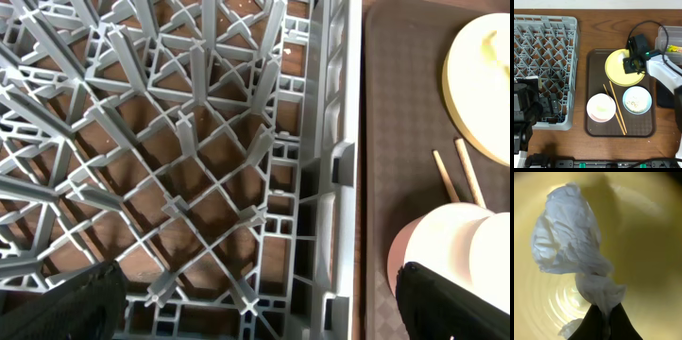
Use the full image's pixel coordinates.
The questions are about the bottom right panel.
Left or right of the gripper: the crumpled white tissue at pixel (568, 242)?

left

Left or right of the gripper: the yellow plate at pixel (676, 274)?

right

Figure out if the end effector must move up or down in its own image frame to point at the crumpled white tissue at pixel (568, 242).

up

Quick check: fingertips to the crumpled white tissue at pixel (568, 242), along the approach axis, how far?

2.5 centimetres

